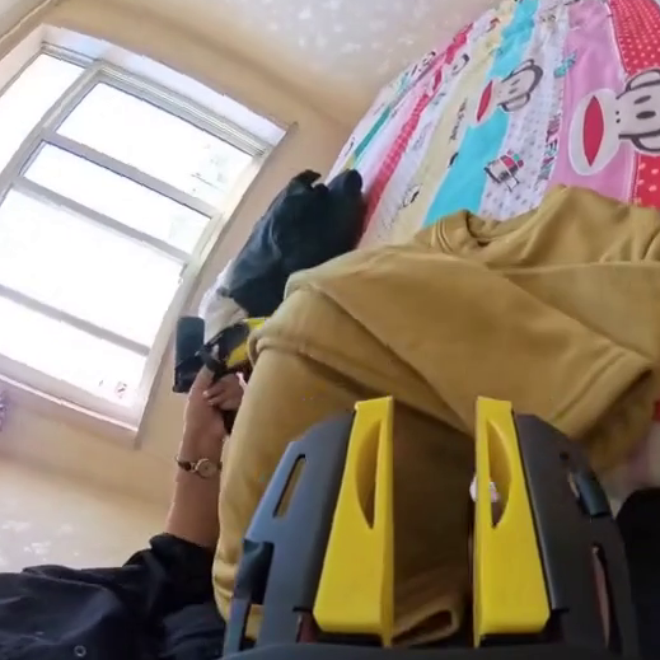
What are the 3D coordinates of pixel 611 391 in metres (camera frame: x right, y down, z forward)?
(0.146, 0.026, 0.146)

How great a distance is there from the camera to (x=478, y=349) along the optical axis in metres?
0.204

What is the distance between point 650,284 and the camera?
0.521 feet

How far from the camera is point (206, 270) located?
1.739 metres

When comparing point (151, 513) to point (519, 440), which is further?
point (151, 513)

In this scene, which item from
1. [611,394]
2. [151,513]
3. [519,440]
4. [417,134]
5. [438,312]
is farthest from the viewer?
[151,513]

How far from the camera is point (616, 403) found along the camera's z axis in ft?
0.487

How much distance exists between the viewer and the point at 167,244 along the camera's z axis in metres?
1.828

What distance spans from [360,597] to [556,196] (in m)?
0.355

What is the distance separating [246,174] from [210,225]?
358mm

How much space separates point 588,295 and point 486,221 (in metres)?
0.247

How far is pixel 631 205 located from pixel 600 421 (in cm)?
19.6

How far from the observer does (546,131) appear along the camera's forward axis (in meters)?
0.413

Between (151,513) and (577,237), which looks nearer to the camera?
(577,237)

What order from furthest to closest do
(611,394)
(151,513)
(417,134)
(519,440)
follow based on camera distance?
(151,513) > (417,134) > (611,394) > (519,440)

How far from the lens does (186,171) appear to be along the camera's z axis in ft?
6.335

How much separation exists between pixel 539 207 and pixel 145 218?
197.1 cm

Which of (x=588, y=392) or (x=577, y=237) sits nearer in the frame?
(x=588, y=392)

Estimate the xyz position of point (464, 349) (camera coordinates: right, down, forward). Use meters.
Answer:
(0.081, 0.010, 0.207)

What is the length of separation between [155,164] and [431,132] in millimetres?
1700

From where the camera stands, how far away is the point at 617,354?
5.97 inches

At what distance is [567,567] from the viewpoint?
1.87 inches

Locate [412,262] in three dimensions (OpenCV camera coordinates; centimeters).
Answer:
(5.7, -4.9, 25.1)
